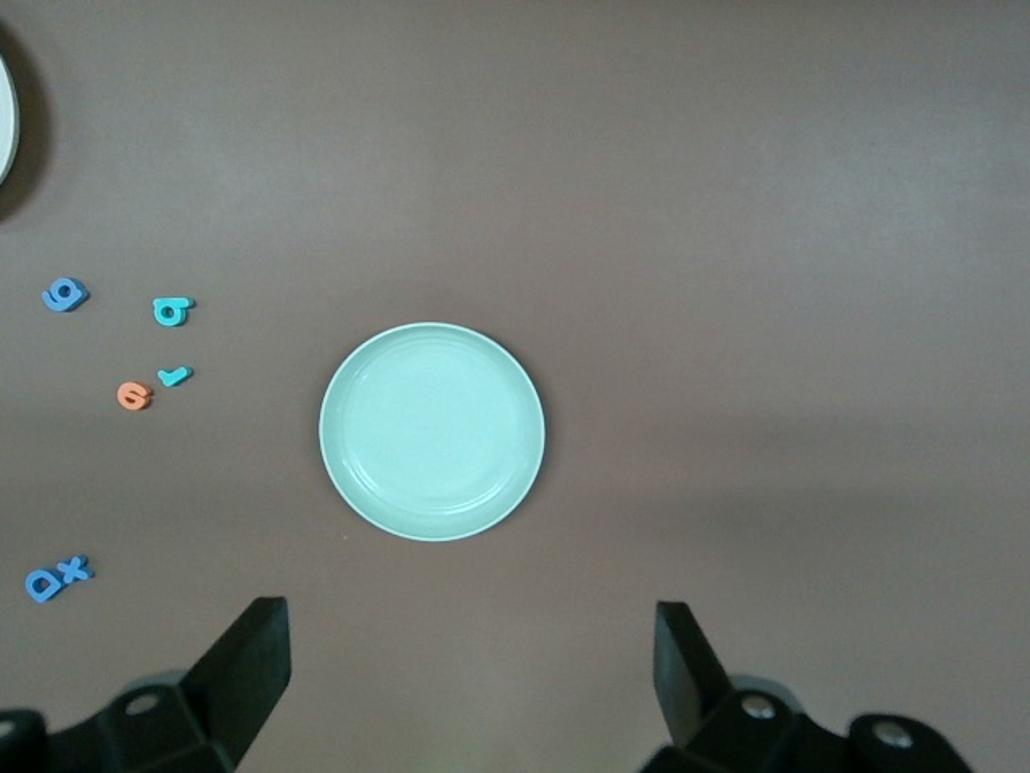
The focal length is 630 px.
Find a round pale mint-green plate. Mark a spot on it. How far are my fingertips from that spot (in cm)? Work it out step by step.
Where the fingertips would meet: pixel (478, 615), depth ≈ 16.4 cm
Round pale mint-green plate: pixel (430, 422), depth ≈ 56.8 cm
Forward = object depth - fingertip depth = 56.8 - 16.4 = 40.4 cm
Right of the fingertips ≈ -7.0 cm
Down from the fingertips ≈ -2.9 cm
Total distance = √(forward² + right² + down²) = √(40.4² + (-7.0)² + (-2.9)²) = 41.1 cm
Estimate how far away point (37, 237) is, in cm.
54.5
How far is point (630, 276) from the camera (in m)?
0.549
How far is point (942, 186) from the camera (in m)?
0.533
